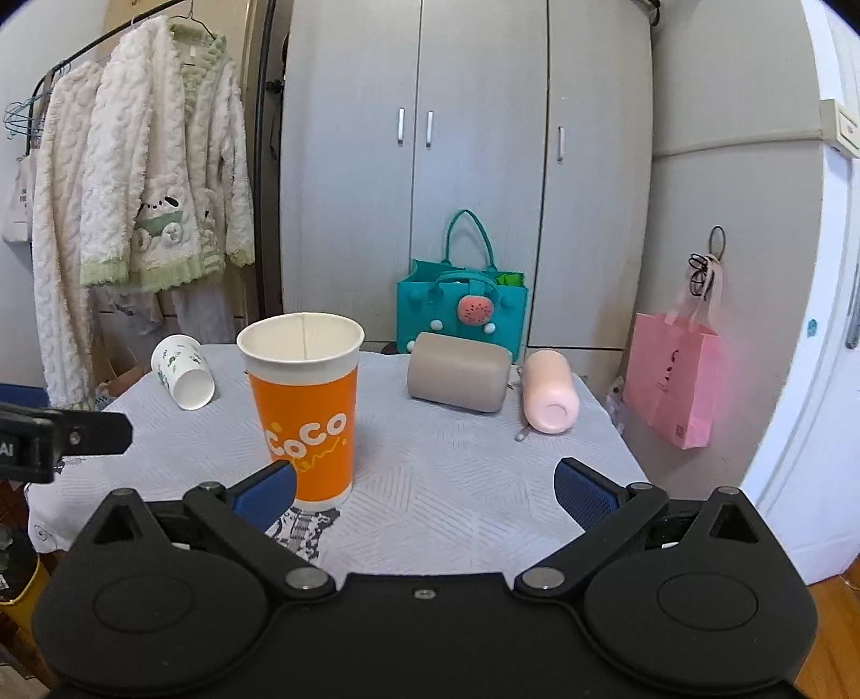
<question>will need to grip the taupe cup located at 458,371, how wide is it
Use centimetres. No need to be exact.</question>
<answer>To grasp the taupe cup located at 458,371, the gripper must open about 11 cm.</answer>
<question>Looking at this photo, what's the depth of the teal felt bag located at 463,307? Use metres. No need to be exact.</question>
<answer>Looking through the camera, the teal felt bag located at 463,307 is about 0.86 m away.</answer>
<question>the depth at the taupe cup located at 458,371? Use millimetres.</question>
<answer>The distance between the lens and the taupe cup located at 458,371 is 419 mm.</answer>
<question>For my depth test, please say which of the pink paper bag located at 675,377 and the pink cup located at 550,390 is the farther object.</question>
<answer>Of the pink paper bag located at 675,377 and the pink cup located at 550,390, the one sitting further away is the pink paper bag.</answer>
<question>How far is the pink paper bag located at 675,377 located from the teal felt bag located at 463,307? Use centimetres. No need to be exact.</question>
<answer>distance from the pink paper bag located at 675,377 to the teal felt bag located at 463,307 is roughly 52 cm</answer>
